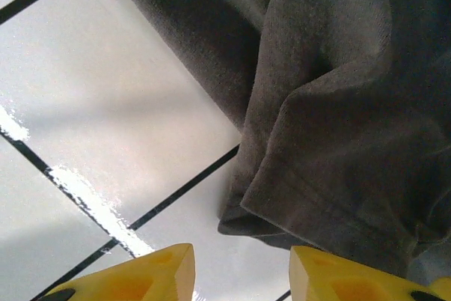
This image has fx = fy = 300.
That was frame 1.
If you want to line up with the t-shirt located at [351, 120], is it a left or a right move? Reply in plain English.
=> Looks like right.
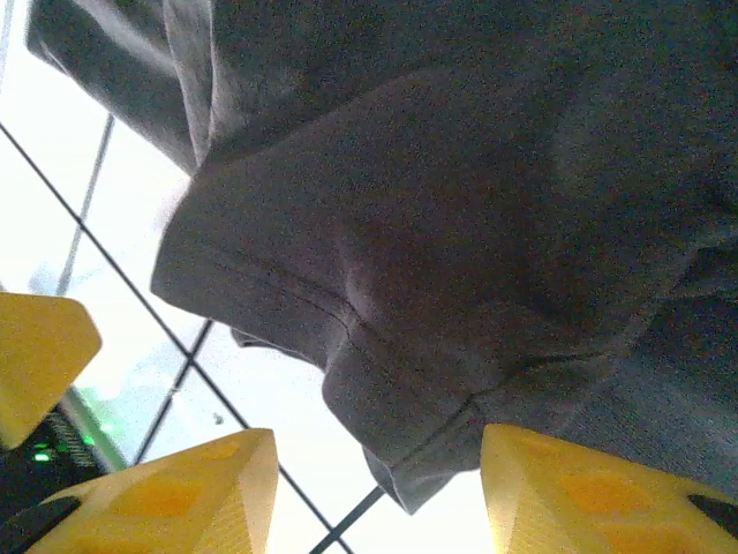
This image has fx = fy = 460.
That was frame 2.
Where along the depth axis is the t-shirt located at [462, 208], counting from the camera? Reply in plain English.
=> Roughly 11.4 centimetres.
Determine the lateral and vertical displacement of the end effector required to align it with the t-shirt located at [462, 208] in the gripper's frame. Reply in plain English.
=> Roughly 2.1 centimetres to the right and 3.8 centimetres up.
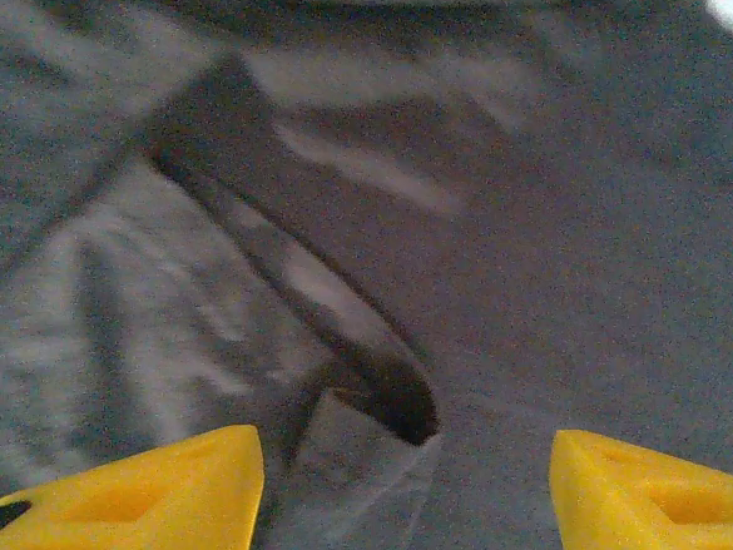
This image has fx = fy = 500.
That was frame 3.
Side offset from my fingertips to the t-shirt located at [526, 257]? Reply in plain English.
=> Close to 4.6 centimetres to the right.
